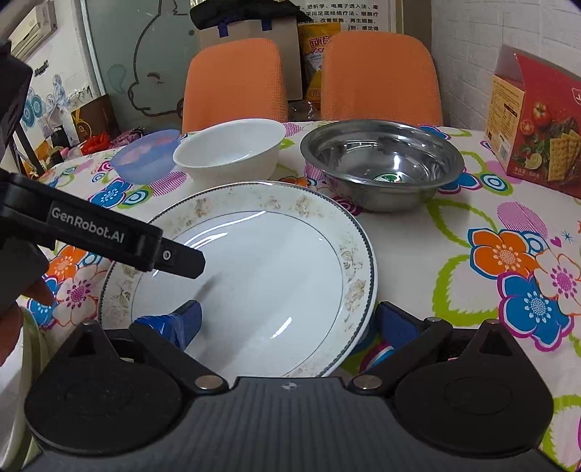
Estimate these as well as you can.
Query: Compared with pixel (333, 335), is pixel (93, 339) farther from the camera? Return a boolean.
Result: false
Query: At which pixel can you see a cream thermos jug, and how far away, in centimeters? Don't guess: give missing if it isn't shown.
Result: missing
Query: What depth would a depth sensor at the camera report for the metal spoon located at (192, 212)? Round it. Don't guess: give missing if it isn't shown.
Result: missing
